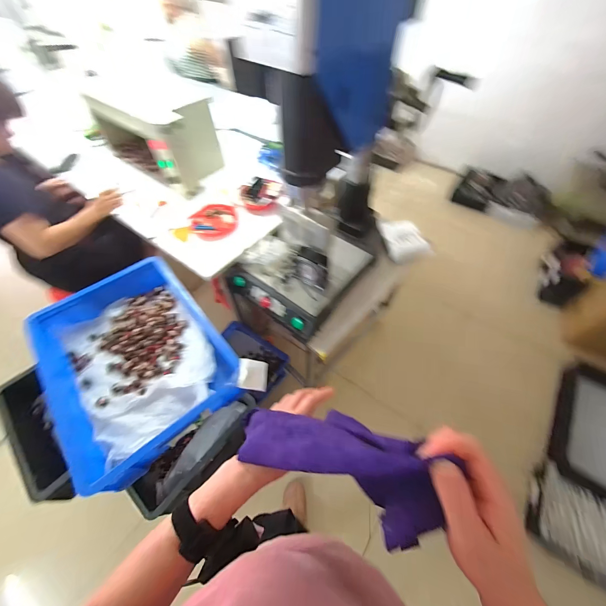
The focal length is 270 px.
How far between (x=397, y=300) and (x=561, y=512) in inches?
42.89

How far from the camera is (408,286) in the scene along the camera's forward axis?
4.321 feet

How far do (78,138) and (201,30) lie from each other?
1.19 meters

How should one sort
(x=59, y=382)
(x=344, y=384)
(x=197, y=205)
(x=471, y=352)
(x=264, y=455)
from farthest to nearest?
(x=344, y=384) → (x=471, y=352) → (x=197, y=205) → (x=59, y=382) → (x=264, y=455)

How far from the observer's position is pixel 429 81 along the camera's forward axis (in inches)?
26.74

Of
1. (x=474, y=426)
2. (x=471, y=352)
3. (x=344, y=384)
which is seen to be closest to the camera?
(x=474, y=426)

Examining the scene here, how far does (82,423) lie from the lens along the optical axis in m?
0.69

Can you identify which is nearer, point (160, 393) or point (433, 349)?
point (160, 393)

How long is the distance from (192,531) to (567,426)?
66.81 inches

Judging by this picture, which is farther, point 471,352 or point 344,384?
point 344,384

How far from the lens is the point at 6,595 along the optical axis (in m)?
1.49

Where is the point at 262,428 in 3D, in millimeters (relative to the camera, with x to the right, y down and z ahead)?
(-54, 167, 355)

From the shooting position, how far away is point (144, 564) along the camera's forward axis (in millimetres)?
265

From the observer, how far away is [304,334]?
2.798ft

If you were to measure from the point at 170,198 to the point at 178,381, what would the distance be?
2.298ft

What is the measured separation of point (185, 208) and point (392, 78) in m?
0.78

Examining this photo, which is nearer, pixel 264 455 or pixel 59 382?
pixel 264 455

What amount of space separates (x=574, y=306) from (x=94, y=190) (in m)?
2.50

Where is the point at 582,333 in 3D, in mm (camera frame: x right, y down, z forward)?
(1649, 181, 1568)

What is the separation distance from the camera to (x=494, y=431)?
3.590ft

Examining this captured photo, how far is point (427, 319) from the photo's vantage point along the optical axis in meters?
1.29

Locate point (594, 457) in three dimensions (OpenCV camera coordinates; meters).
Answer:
(1.295, 0.686, 1.183)

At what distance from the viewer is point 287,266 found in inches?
35.04
